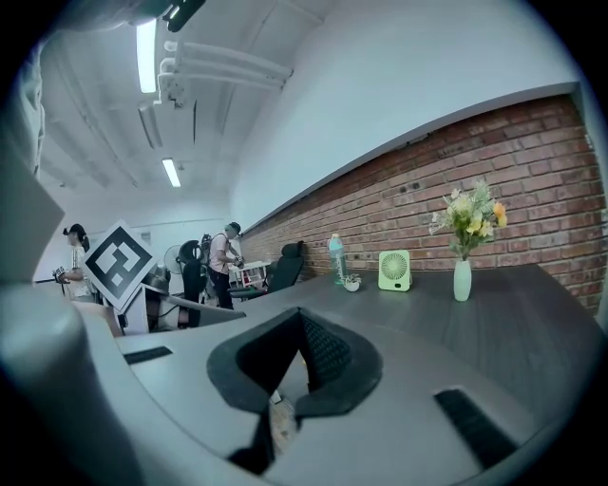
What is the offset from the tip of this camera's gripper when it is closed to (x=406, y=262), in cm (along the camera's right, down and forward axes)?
(42.2, 4.1, 39.5)

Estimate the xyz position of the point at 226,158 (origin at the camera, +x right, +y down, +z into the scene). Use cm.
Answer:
(-177.3, -188.4, 282.1)

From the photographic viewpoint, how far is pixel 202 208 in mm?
3875

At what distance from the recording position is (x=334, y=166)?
0.868m

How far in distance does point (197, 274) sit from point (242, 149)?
279.3 cm

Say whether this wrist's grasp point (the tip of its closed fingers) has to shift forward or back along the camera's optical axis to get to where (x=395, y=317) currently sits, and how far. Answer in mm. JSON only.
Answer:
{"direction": "forward", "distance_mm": 241}

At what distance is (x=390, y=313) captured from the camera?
0.374 metres

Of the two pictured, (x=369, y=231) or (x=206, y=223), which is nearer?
(x=369, y=231)

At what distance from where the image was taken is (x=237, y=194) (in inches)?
124.36

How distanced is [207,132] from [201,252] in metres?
2.389

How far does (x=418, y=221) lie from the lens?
62.9 centimetres

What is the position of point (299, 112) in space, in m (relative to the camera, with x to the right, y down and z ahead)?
(-0.031, -1.149, 1.044)

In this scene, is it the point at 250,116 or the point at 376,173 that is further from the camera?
the point at 250,116

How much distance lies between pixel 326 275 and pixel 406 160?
0.868 m

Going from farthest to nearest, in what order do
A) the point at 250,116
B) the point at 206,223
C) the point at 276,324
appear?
the point at 206,223 > the point at 250,116 > the point at 276,324

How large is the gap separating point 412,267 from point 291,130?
149.9 cm

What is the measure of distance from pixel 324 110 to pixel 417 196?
869 mm

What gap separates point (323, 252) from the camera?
1.270m

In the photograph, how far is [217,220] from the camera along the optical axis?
161.63 inches

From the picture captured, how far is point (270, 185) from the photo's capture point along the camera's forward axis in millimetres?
1671

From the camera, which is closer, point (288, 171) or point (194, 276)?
point (194, 276)

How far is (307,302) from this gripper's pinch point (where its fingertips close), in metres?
0.540

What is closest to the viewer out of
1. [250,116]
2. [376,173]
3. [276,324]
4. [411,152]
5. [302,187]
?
[276,324]

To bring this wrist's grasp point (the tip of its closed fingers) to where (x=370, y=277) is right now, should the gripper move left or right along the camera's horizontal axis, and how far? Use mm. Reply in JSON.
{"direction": "right", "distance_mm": 382}

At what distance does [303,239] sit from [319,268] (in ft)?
1.150

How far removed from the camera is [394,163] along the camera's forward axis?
0.675m

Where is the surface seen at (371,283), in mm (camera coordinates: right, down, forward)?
(346, 223, 664)
